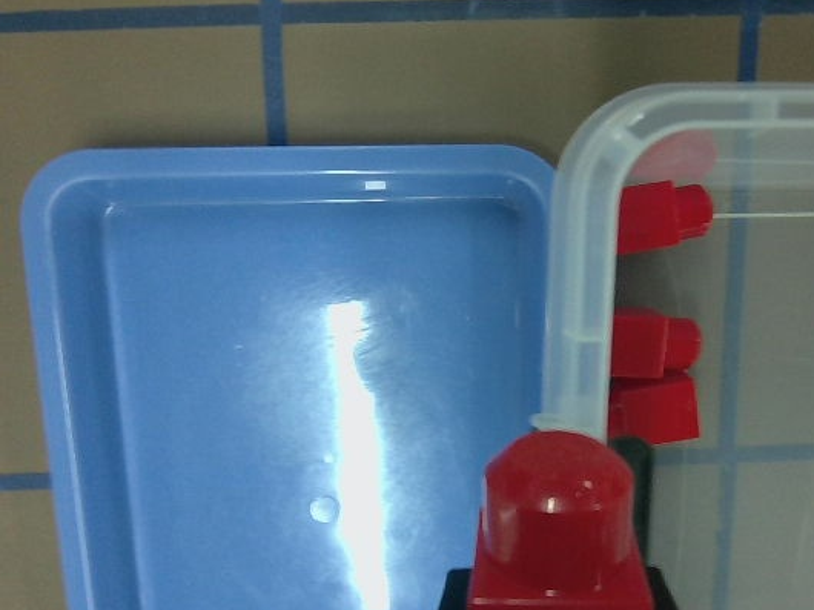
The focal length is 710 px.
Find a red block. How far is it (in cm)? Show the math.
Position in the image: (561, 609)
Edges: (471, 583), (643, 573)
Span in pixels = sqrt((643 - 471)^2 + (583 - 573)^2) = 172 px
Actual span: about 3.2 cm
Depth = focal length * actual span / span in pixels = 710 * 3.2 / 172 = 13.2 cm
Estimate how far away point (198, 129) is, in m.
0.360
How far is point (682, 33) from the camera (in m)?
0.361
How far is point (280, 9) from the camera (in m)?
0.350
